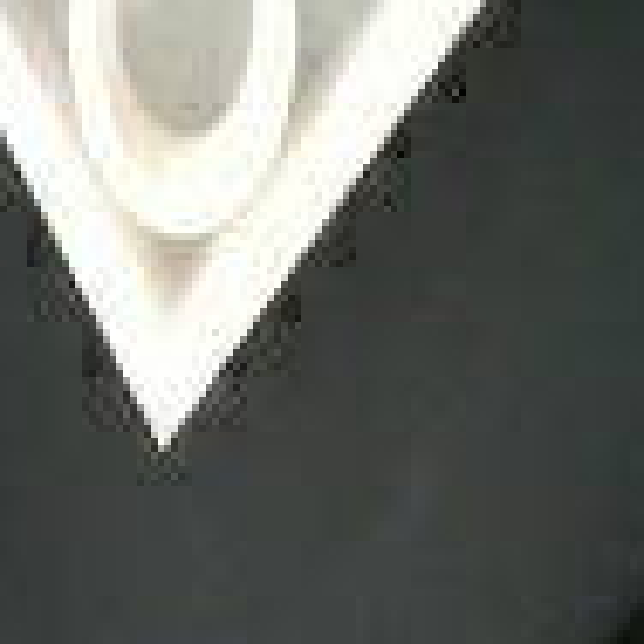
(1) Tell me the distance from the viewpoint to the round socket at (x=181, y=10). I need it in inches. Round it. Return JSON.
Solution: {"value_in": 8}
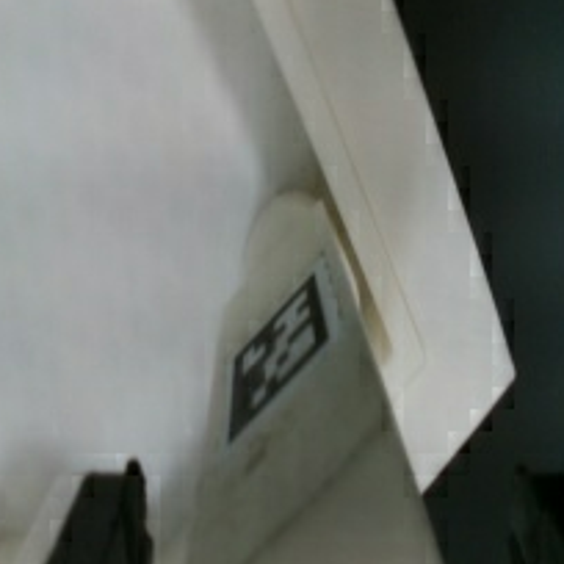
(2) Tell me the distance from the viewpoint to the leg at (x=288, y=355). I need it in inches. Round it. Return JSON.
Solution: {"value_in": 3}
